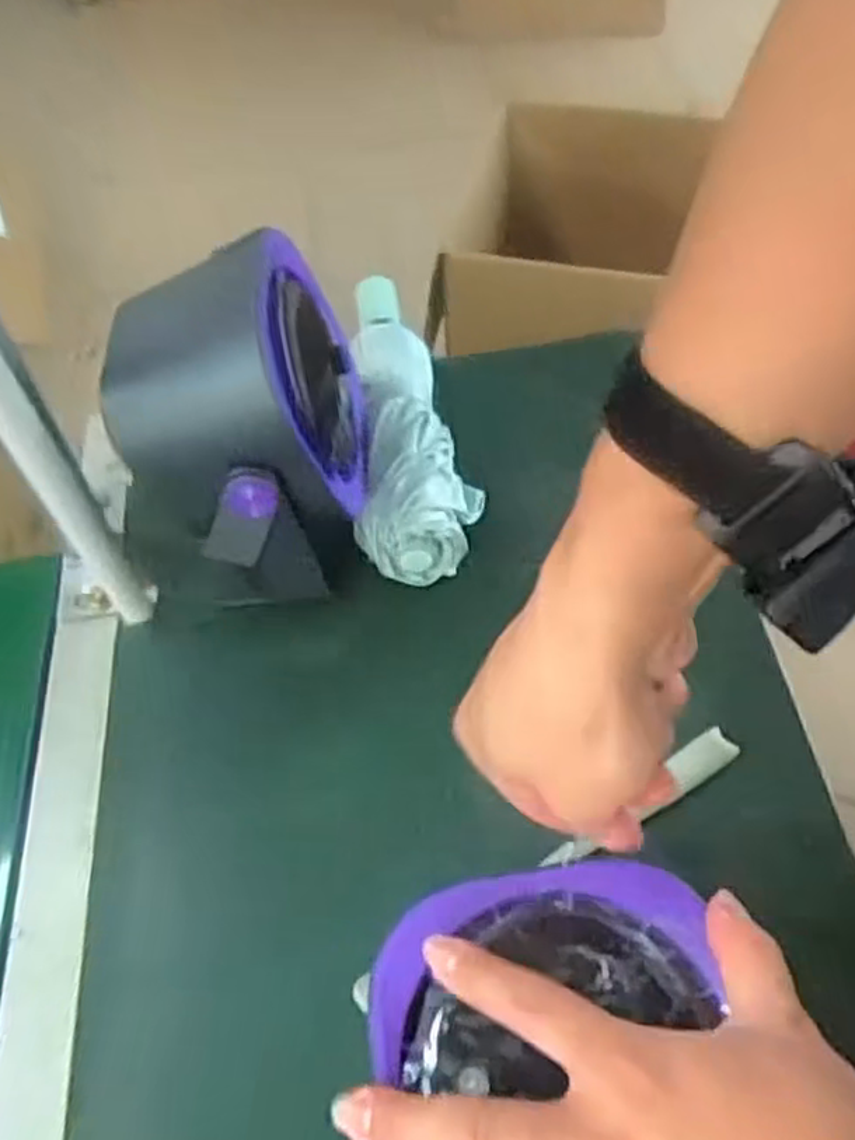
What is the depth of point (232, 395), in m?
0.463
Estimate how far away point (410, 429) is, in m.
0.593
